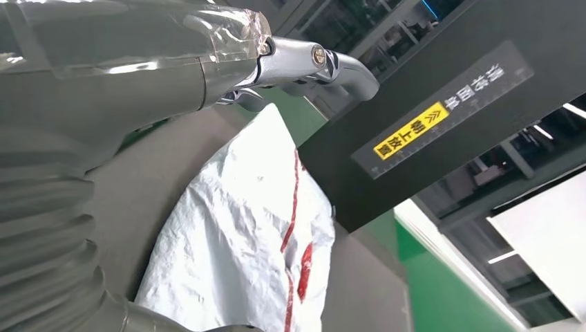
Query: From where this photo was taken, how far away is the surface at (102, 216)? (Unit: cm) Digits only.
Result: 20.9
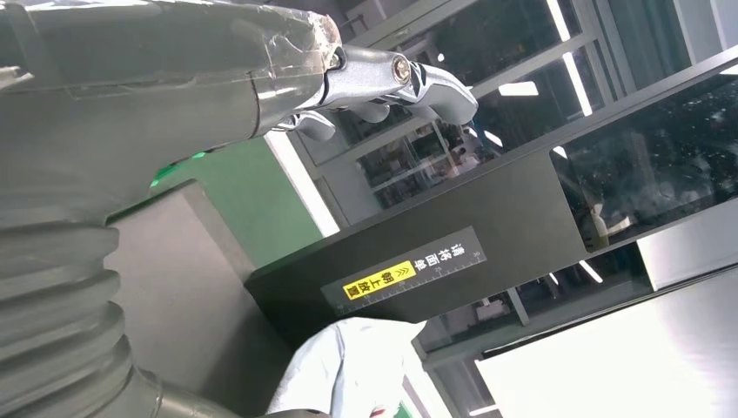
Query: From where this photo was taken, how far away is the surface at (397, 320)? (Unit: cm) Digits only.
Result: 47.1
